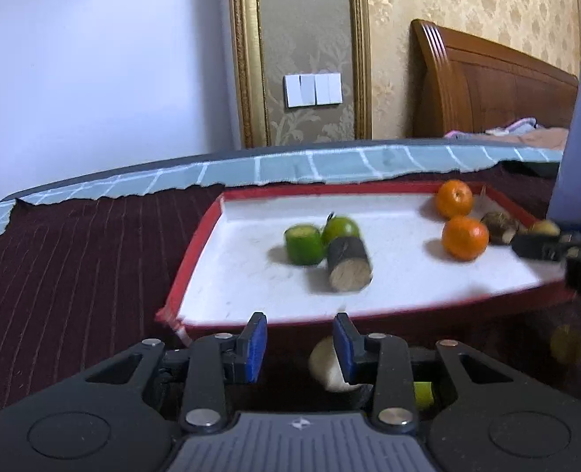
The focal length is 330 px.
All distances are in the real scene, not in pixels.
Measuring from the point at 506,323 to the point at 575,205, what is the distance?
0.663 feet

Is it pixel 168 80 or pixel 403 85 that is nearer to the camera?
pixel 168 80

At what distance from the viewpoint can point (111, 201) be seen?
0.45 m

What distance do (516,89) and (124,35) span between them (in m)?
1.56

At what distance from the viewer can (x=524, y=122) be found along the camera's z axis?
1152 millimetres

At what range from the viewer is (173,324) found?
18.0 centimetres

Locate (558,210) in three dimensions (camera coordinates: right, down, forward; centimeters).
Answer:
(32.2, -3.2, 29.8)

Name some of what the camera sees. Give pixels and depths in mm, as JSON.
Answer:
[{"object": "wooden headboard", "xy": [492, 81], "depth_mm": 1065}]

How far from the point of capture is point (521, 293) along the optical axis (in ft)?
0.61

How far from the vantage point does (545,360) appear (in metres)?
0.16

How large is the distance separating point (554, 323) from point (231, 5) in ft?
2.89

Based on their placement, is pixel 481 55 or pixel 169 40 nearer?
pixel 169 40

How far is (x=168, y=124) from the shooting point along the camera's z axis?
83.9 centimetres

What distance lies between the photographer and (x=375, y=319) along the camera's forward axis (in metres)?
0.18

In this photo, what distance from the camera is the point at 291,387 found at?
0.585 ft

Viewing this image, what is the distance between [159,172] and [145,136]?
0.36 meters

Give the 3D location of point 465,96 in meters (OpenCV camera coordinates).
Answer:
(0.636, -0.516, 1.007)

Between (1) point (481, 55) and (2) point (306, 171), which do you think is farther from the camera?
(1) point (481, 55)
